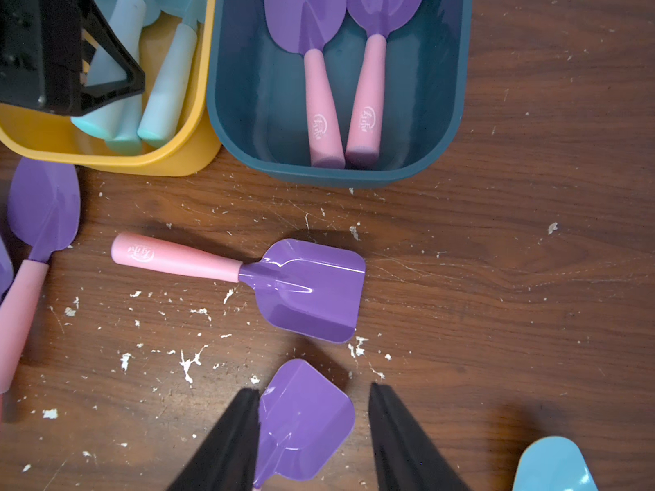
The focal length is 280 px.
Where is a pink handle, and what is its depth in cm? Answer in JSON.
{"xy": [138, 251], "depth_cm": 22.6}
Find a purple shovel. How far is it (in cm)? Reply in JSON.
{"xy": [304, 23], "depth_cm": 24.2}
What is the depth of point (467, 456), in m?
0.221
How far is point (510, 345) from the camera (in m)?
0.227
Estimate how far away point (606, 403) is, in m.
0.218
